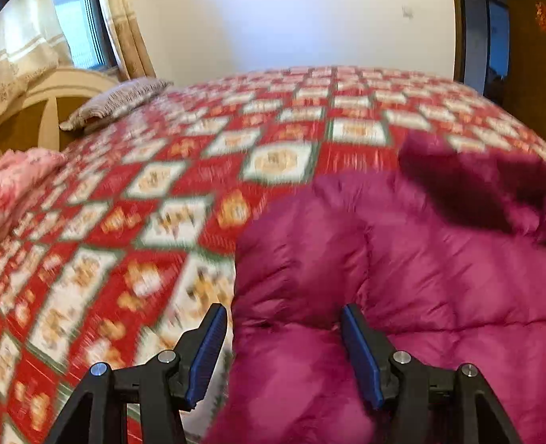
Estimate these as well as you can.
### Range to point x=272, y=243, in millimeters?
I'd estimate 133mm.

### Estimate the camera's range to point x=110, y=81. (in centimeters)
109.2cm, roughly.

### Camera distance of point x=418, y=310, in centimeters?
Roughly 10.6cm from the viewpoint.

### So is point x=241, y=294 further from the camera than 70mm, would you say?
yes

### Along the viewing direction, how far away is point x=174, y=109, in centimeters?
About 61.8cm from the camera.

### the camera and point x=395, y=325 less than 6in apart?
yes

